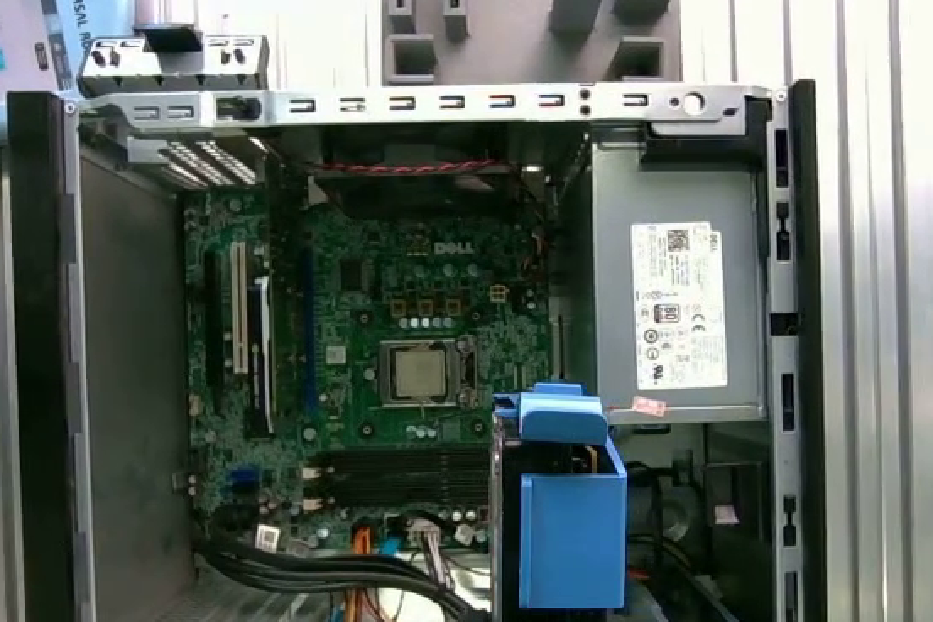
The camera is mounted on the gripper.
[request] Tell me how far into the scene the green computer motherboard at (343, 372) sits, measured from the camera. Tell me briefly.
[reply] That's 449 mm.
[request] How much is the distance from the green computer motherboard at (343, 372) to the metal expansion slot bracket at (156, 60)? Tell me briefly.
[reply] About 207 mm apart.
